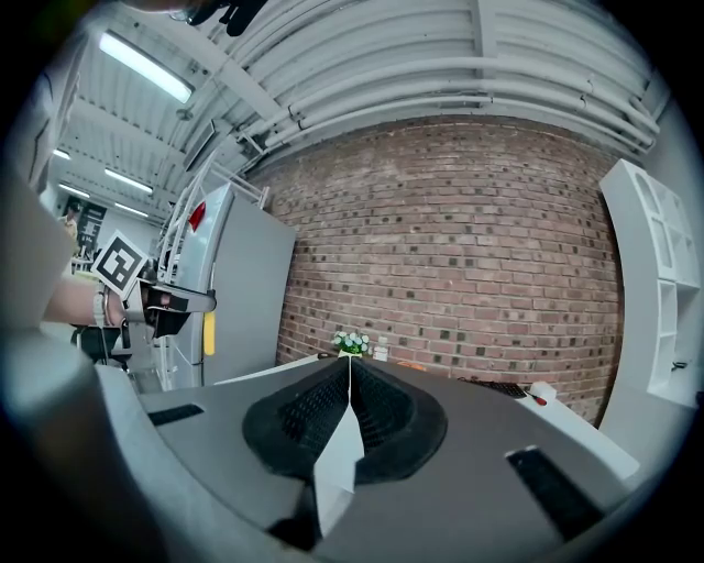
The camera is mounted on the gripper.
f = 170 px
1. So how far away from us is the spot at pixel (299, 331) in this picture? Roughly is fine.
Estimated at 103 centimetres.
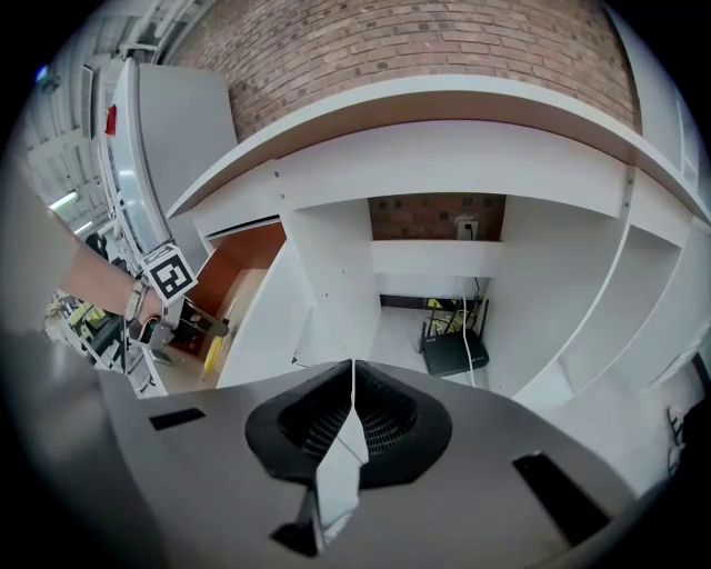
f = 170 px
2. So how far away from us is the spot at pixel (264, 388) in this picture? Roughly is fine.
Estimated at 7 centimetres.
